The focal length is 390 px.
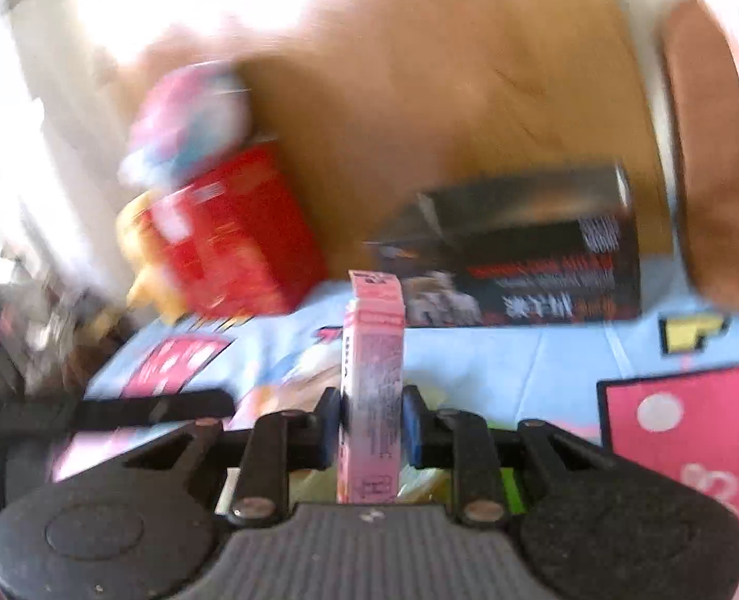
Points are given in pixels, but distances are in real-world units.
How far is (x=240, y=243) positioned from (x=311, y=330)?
5.38 inches

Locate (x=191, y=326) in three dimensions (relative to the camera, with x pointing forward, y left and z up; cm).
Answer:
(55.5, 27.4, -4.0)

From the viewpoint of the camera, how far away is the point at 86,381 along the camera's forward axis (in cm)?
64.3

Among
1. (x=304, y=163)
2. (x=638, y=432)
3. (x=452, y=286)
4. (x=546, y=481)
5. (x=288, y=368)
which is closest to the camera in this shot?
(x=546, y=481)

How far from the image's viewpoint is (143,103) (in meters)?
0.530

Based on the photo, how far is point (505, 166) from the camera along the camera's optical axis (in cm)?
35.6

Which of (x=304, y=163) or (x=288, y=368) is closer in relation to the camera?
(x=288, y=368)

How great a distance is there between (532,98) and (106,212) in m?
0.796

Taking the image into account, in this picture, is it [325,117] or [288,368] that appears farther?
[325,117]

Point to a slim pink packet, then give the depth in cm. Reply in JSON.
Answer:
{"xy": [373, 365], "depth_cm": 12.5}

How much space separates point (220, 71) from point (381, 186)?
239mm

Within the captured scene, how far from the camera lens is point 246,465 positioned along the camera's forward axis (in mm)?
69

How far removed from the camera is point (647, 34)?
0.673 ft

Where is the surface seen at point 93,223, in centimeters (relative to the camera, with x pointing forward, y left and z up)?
(65.3, 57.7, 16.4)

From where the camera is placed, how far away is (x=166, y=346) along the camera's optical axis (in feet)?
1.714

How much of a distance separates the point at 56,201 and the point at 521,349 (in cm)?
92.5

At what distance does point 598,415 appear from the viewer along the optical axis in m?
0.185

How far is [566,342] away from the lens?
0.244 metres
